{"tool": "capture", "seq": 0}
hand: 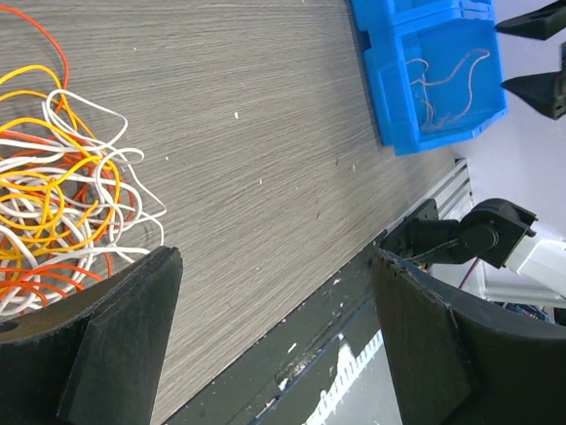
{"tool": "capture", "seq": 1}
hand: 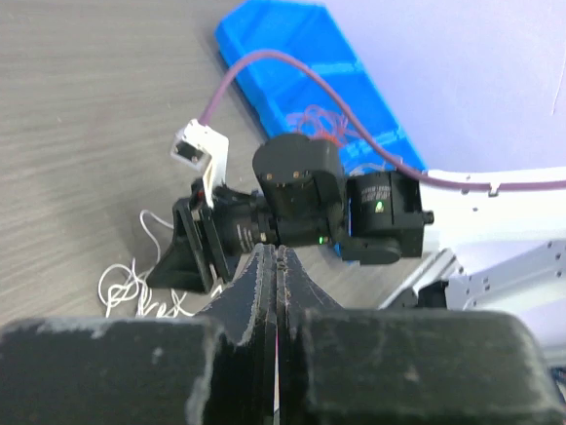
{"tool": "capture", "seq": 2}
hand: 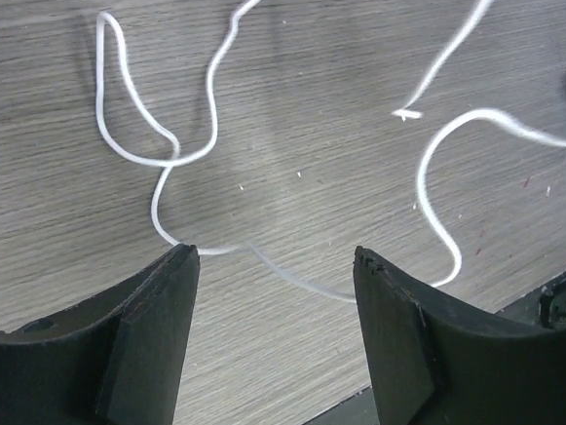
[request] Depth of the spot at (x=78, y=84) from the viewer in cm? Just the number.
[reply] 15.6
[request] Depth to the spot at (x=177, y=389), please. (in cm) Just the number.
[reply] 12.2
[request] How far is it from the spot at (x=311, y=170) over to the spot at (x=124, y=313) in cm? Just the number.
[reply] 14.9
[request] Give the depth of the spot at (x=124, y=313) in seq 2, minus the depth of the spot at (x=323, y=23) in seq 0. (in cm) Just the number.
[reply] -34.7
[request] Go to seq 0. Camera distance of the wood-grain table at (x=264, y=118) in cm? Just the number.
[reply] 35.4
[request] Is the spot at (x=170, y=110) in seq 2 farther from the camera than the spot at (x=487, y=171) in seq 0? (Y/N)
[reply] N
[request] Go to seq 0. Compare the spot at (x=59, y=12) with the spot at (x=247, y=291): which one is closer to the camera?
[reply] spot at (x=59, y=12)
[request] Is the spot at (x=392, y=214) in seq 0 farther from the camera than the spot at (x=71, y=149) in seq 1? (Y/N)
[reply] Y
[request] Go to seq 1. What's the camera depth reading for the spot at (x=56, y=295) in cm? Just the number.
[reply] 38.2
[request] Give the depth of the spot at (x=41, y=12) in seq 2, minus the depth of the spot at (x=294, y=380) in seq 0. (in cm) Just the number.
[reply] -22.2
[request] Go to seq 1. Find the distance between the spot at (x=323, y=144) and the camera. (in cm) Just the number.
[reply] 30.5
